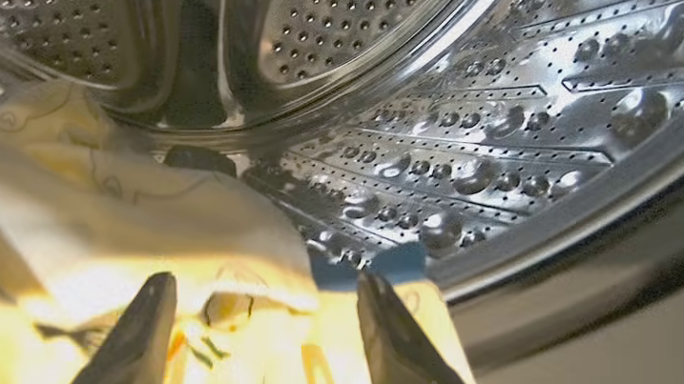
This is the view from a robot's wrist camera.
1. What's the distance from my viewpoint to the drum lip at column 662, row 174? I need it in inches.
5.4 in
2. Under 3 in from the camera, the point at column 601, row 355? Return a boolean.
False
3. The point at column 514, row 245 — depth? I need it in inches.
6.4 in
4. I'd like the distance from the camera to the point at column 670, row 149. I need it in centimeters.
14.0 cm
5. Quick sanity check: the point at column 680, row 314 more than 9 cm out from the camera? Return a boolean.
True
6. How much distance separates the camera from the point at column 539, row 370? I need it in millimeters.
135 mm
